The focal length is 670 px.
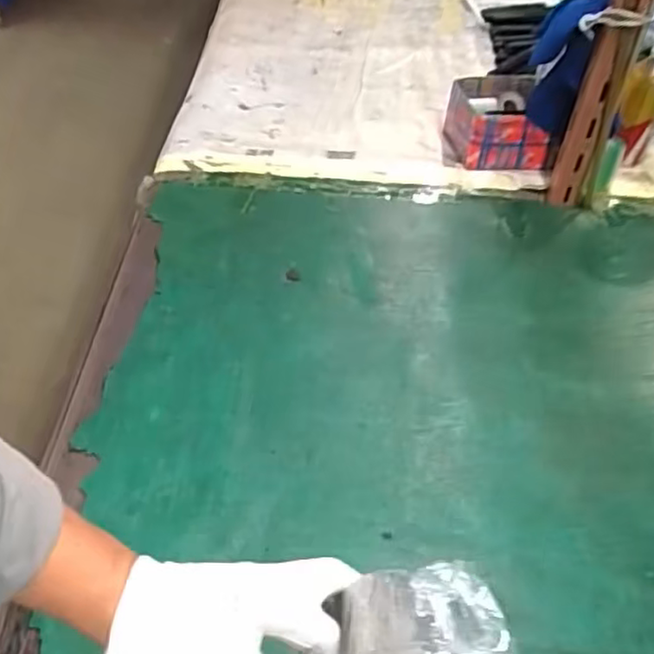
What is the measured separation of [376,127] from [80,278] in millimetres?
1238

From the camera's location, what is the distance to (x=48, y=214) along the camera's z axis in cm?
212.5

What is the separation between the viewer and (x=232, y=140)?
3.344 feet

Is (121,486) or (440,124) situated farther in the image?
(440,124)

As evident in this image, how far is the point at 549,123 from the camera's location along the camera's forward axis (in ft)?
2.913

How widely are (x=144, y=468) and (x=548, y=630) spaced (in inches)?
14.79

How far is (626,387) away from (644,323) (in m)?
0.098

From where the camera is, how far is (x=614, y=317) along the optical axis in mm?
779

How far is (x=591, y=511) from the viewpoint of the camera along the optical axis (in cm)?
60.9

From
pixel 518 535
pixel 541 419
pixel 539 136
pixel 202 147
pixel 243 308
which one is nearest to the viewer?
pixel 518 535

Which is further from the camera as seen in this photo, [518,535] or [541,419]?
[541,419]

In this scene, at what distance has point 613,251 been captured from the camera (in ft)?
2.768

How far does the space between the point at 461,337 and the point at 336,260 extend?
0.614ft

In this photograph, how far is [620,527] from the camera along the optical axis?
1.967 ft

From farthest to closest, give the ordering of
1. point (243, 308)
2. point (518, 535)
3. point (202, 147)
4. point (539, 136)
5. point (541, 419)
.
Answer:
1. point (202, 147)
2. point (539, 136)
3. point (243, 308)
4. point (541, 419)
5. point (518, 535)

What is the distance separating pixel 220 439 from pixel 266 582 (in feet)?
0.982

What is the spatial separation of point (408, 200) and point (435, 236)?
0.081 metres

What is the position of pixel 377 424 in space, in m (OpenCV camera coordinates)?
(0.051, 0.099, 0.678)

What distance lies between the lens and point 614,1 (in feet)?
2.358

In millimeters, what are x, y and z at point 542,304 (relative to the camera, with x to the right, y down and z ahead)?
(249, -26, 787)

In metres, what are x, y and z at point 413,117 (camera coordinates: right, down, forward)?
(0.136, -0.330, 1.072)

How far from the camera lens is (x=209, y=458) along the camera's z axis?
25.01 inches

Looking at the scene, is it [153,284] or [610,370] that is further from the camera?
[153,284]
